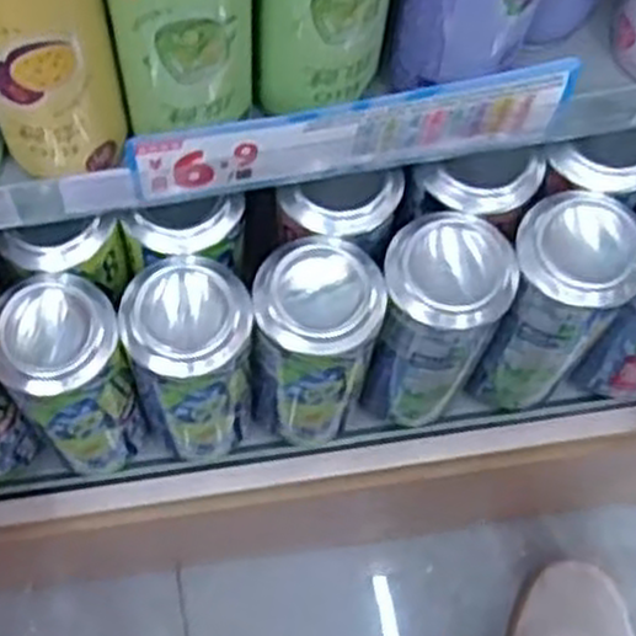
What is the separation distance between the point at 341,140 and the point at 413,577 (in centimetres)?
52.8

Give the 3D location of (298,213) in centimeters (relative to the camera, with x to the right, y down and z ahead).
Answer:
(-1.1, -5.5, 52.3)

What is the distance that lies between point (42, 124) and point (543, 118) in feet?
0.757

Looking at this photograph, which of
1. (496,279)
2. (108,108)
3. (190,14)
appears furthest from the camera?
(496,279)

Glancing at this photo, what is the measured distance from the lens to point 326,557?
0.879 metres

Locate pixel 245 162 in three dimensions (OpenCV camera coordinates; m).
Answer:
(-0.034, -0.071, 0.460)

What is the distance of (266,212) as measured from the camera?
0.529 meters

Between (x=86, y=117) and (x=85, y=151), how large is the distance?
0.019 meters

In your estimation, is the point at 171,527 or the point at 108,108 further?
the point at 171,527

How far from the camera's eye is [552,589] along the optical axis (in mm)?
833

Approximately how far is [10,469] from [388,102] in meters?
0.324

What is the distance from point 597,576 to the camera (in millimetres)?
857

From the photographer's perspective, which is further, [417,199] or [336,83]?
[417,199]

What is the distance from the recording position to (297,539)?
2.877ft

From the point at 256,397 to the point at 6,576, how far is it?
413 mm

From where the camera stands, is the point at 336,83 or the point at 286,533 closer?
the point at 336,83

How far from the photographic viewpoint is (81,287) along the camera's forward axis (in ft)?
1.570

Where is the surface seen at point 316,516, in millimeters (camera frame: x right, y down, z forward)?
(-1, 182, 880)

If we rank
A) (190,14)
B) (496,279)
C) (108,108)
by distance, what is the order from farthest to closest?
(496,279) > (108,108) > (190,14)

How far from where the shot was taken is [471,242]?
1.581 feet

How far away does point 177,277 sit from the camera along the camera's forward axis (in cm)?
46.9

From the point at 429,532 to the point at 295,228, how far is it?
457mm

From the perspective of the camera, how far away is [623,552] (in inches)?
35.54
